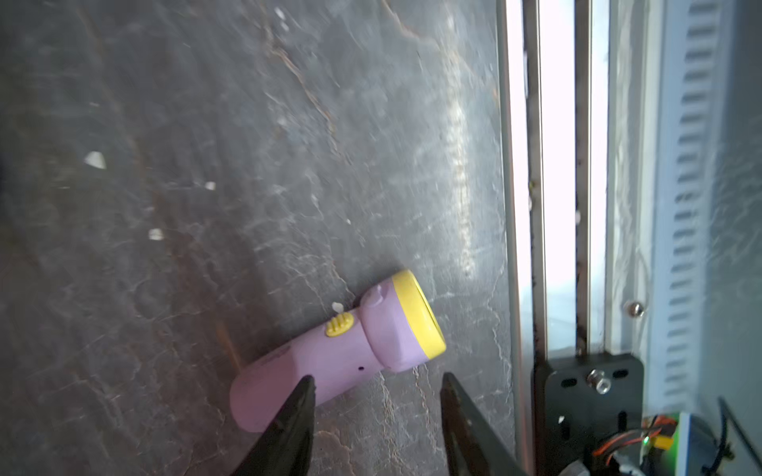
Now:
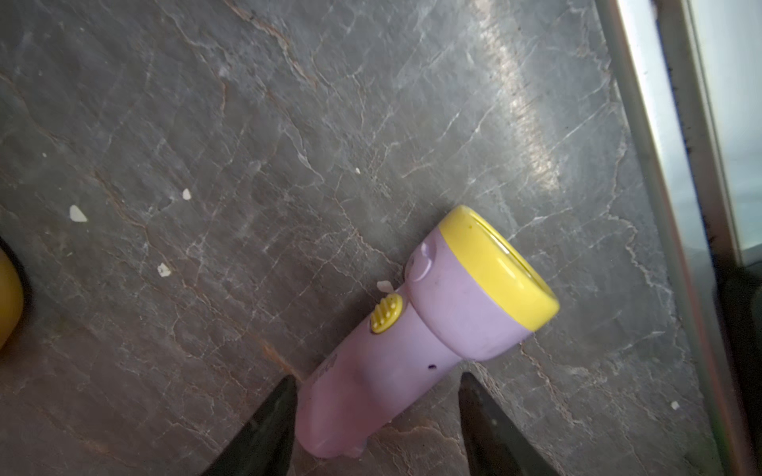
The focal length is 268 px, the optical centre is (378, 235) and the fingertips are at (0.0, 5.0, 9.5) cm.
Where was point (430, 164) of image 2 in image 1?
[395, 236]
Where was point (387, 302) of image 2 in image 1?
[343, 316]
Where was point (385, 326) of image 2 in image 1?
[338, 333]
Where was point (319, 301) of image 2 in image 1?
[283, 303]
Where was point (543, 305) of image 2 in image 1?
[437, 343]
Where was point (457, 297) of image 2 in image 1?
[393, 324]
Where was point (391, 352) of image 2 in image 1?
[336, 352]
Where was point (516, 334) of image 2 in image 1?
[419, 357]
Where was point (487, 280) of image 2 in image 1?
[413, 320]
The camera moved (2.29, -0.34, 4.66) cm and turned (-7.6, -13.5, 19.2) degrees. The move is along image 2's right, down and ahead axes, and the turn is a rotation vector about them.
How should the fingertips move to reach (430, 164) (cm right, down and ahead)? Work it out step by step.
Same point in image 1: (395, 236)
Lens distortion: small
Corrected for the turn = (395, 236) rotated by (7.6, 13.5, -19.2) degrees = (453, 183)
Shift in x = 453 - 430 = 23 px
Pixels from centre = 453 - 378 = 75 px
Depth = (focal length * move right - pixels from centre * move ahead) / shift = (268 * 2.29 - 75 * 4.66) / 23 = (613.72 - 349.5) / 23 = 264.22 / 23 = 11.5 cm
Right of the camera = (x - centre x) * depth / focal length = (430 - 378) * 11.5 / 268 = 2.2 cm
Down from the camera = (y - centre y) * depth / focal length = (164 - 235) * 11.5 / 268 = -3.0 cm
Offset = (right, down, depth) - fingertips = (2.2, -3.0, 11.5) - (0.0, 5.0, 9.5) = (2.2, -8.0, 2.0) cm
Between the fingers? no
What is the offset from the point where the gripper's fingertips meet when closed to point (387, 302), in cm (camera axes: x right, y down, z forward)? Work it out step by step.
Same point in image 1: (343, 316)
Lens distortion: small
Corrected for the turn = (343, 316) rotated by (7.6, 13.5, -19.2) degrees = (428, 276)
Shift in x = 428 - 387 = 41 px
Pixels from centre = 428 - 378 = 50 px
Depth = (focal length * move right - pixels from centre * move ahead) / shift = (268 * 2.29 - 50 * 4.66) / 41 = (613.72 - 233) / 41 = 380.72 / 41 = 9.3 cm
Right of the camera = (x - centre x) * depth / focal length = (387 - 378) * 9.3 / 268 = 0.3 cm
Down from the camera = (y - centre y) * depth / focal length = (302 - 235) * 9.3 / 268 = 2.3 cm
Offset = (right, down, depth) - fingertips = (0.3, 2.3, 9.3) - (0.0, 5.0, 9.5) = (0.3, -2.7, -0.2) cm
Between the fingers? no
